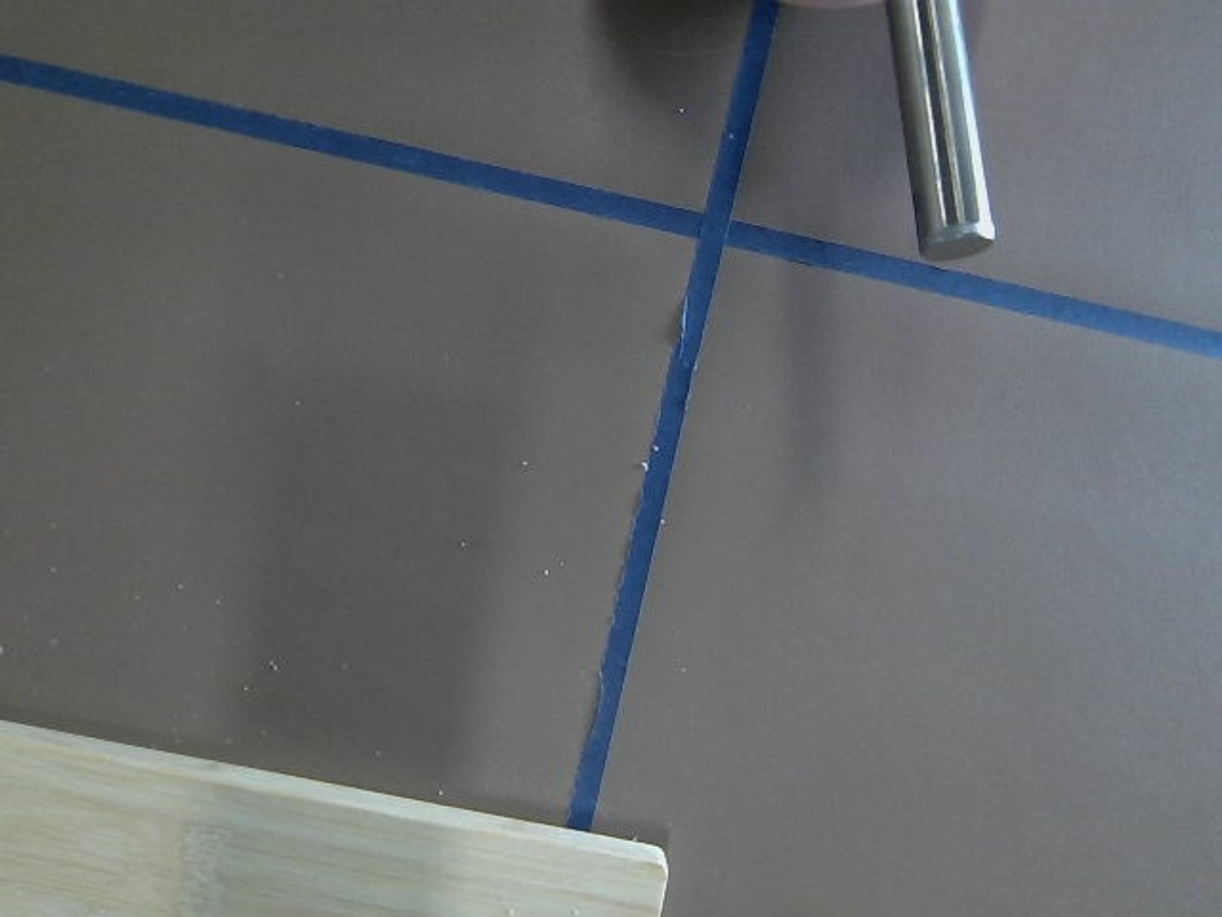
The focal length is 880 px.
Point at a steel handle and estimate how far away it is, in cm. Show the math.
Location: (948, 132)
Endpoints: (905, 131), (976, 121)
Apparent span = √((976 - 905)² + (131 - 121)²) = 72 px
Real span ≈ 1.8 cm
Distance from the camera = focal length · real span / apparent span = 880 · 1.8 / 72 = 22.0 cm
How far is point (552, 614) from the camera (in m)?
0.341
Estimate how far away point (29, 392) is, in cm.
33.7
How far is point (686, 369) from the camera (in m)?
0.340
